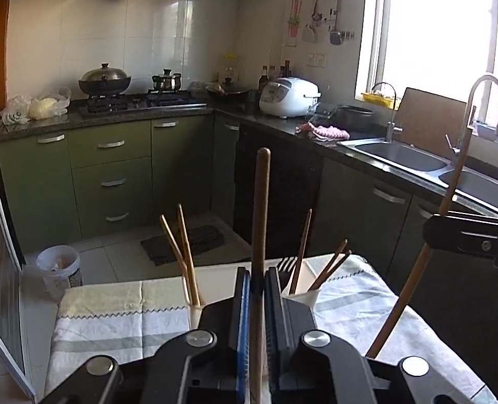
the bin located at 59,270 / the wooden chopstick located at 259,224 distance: 1.48 meters
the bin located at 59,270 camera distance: 1.27 meters
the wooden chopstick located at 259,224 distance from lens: 0.13 meters
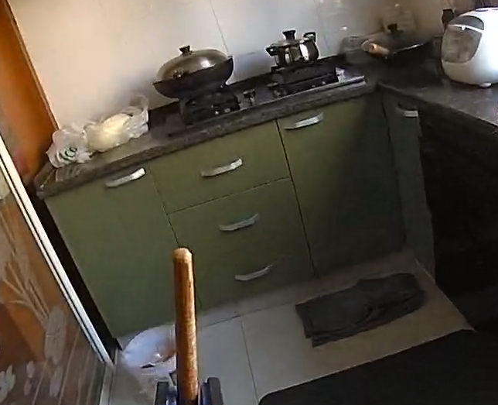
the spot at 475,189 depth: 1.17 meters
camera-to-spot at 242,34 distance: 2.03 meters
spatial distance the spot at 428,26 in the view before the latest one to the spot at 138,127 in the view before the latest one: 1.65 meters
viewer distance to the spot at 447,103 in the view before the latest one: 1.20 meters
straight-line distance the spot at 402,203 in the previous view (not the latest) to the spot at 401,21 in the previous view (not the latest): 1.13 meters
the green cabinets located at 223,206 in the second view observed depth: 1.73 meters
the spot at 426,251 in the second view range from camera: 1.69 meters
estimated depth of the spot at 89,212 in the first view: 1.65 meters
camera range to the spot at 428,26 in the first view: 1.26 meters
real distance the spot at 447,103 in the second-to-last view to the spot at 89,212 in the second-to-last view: 1.94 meters
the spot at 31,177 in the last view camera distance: 1.64 meters
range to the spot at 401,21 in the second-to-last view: 1.38 meters
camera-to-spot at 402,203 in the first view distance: 0.95 meters
